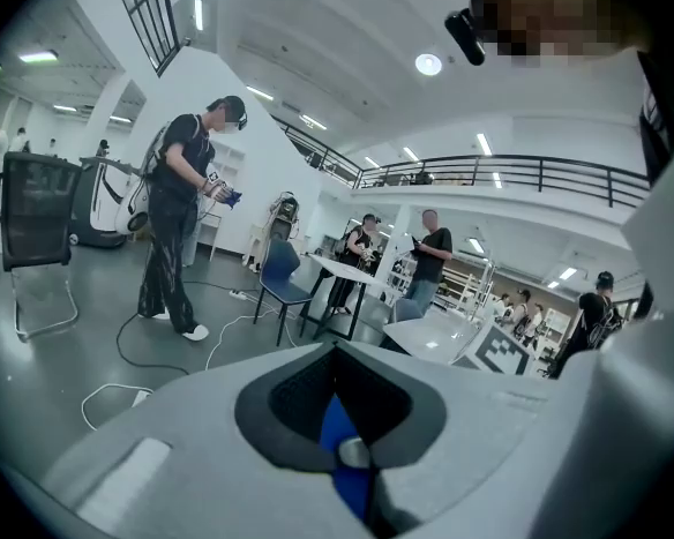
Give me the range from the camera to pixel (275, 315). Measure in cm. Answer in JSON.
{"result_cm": 187.7}
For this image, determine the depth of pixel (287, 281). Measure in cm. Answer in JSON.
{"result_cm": 176.6}
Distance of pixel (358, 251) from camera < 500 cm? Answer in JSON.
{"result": true}
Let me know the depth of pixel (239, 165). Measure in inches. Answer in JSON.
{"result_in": 99.7}
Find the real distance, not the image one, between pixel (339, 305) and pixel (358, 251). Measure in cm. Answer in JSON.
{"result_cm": 87.0}
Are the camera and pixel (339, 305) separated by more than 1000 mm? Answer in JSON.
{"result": true}
